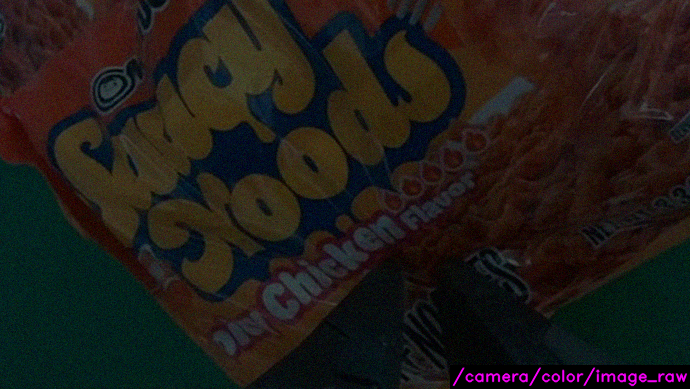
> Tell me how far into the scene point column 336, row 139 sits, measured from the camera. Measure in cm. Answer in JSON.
{"answer_cm": 9.9}
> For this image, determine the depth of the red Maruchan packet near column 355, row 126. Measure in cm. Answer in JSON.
{"answer_cm": 9.8}
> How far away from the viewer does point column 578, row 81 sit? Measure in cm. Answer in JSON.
{"answer_cm": 8.8}
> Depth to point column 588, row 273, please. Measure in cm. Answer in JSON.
{"answer_cm": 9.8}
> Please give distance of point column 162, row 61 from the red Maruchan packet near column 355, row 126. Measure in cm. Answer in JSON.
{"answer_cm": 4.0}
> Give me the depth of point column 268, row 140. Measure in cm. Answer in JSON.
{"answer_cm": 10.2}
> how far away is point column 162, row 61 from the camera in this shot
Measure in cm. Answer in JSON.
{"answer_cm": 10.4}
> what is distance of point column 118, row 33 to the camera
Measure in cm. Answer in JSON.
{"answer_cm": 11.1}
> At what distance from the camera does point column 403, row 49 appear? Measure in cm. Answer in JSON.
{"answer_cm": 9.2}
